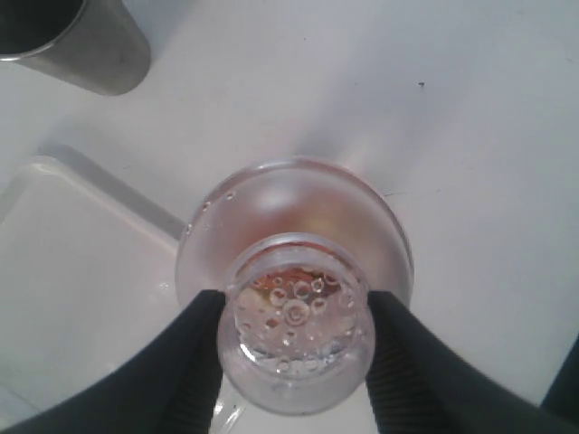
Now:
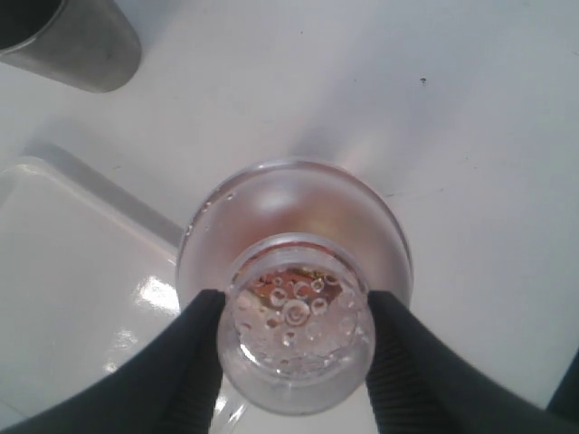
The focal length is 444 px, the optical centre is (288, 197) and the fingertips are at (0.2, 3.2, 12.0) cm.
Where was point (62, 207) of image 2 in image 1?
[74, 205]
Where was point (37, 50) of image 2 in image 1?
[55, 54]
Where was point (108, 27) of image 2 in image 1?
[120, 32]
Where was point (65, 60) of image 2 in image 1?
[80, 64]
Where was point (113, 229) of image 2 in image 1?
[122, 226]
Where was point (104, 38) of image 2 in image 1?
[117, 42]
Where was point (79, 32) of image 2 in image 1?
[94, 37]
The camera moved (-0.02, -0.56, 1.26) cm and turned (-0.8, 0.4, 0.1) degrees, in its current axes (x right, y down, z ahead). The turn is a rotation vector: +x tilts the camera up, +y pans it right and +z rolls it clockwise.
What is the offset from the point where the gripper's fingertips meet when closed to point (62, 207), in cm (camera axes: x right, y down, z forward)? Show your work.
In image 1: (74, 205)
Lens distortion: small
Without the rotation = (74, 205) rotated by (0.8, -0.4, -0.1) degrees = (70, 199)
Shift in x = 70 - 62 = 8 px, too small to triangulate
Estimated depth ≈ 32.7 cm
Right of the camera ≈ -16.4 cm
Down from the camera ≈ 0.8 cm
From the fingertips = (right, down, depth) - fingertips = (-16.4, 0.8, 32.7) - (0.2, 3.2, 12.0) = (-16.6, -2.4, 20.7) cm
Between the fingers? no
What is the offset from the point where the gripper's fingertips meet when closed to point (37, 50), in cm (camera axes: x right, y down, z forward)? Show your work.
In image 1: (55, 54)
Lens distortion: small
Without the rotation = (55, 54) rotated by (0.8, -0.4, -0.1) degrees = (50, 47)
Shift in x = 50 - 37 = 13 px
Pixels from centre = 50 - 288 = -238 px
Depth = (focal length * move right - pixels from centre * move ahead) / shift = (444 * (-0.02) - (-238) * 1.26) / 13 = (-8.88 - (-299.88)) / 13 = 291 / 13 = 22.4 cm
Right of the camera ≈ -12.5 cm
Down from the camera ≈ -7.3 cm
From the fingertips = (right, down, depth) - fingertips = (-12.5, -7.3, 22.4) - (0.2, 3.2, 12.0) = (-12.7, -10.5, 10.4) cm
Between the fingers? no
